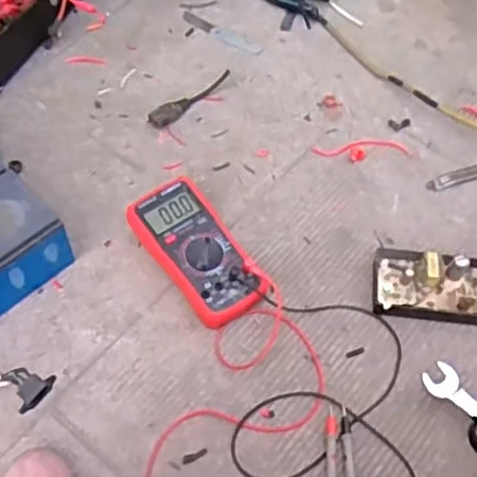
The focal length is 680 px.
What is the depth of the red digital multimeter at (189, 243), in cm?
83.0
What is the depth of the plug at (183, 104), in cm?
98.3
